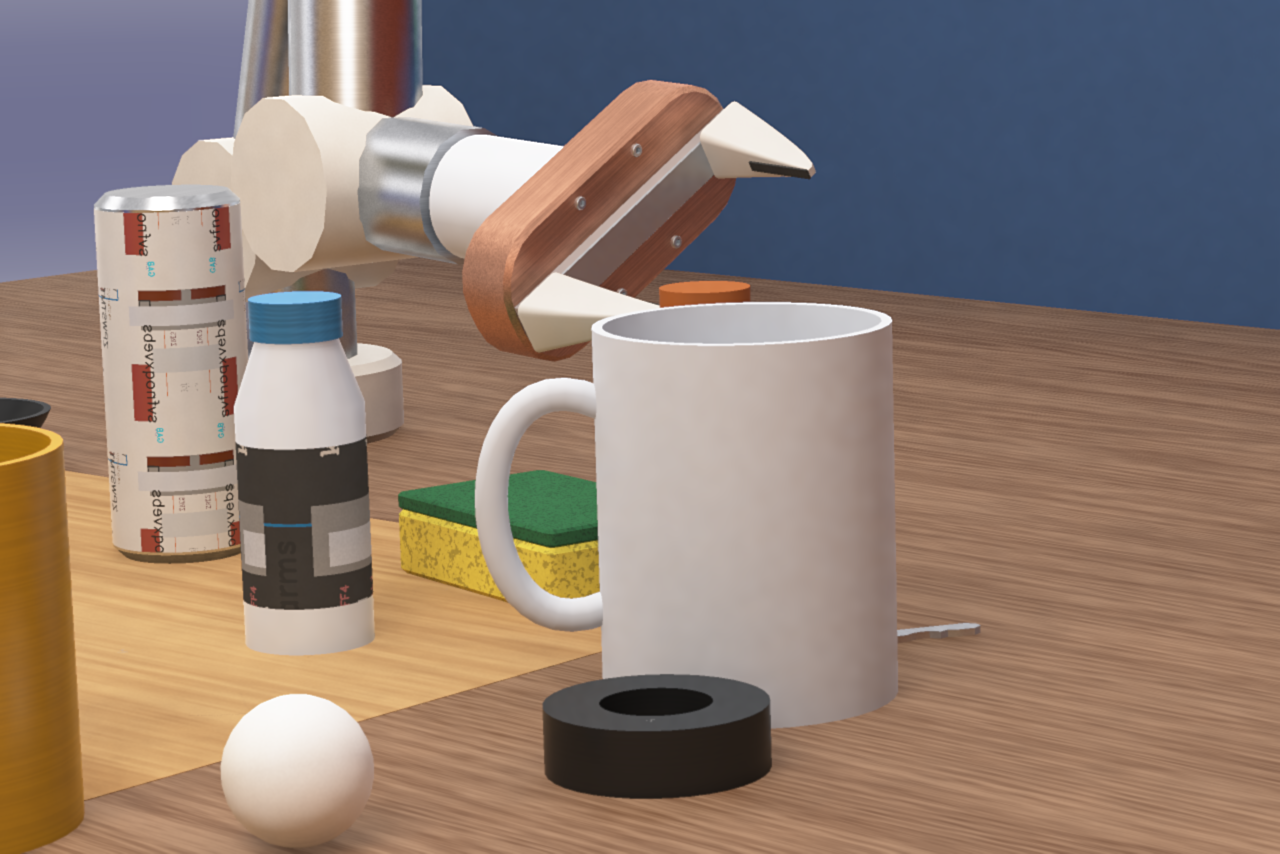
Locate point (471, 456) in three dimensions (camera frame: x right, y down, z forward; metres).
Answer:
(-0.071, 0.012, 1.467)

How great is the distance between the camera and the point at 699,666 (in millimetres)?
1010

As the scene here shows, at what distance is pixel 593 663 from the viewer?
3.595 ft

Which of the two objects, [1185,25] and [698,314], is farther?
[1185,25]

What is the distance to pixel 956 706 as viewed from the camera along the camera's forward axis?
102.9 cm

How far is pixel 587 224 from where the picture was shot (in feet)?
4.274

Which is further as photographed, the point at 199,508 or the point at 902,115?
the point at 902,115

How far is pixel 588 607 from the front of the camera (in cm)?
104.2

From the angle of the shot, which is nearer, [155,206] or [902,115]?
[155,206]

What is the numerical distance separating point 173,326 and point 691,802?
1.261ft

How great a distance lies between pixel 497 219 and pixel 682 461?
0.314 m

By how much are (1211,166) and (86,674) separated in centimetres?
84.8

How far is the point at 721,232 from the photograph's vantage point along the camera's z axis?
2.033 m

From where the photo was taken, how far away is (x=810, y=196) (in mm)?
1977

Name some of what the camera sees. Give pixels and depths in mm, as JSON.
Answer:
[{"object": "bottle", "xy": [302, 482], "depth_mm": 1107}, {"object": "can", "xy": [172, 367], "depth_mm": 1248}]

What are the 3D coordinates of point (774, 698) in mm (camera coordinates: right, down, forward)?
(39, 79, 1009)

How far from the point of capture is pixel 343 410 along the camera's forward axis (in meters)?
1.110

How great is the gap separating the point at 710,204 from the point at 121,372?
0.244 meters
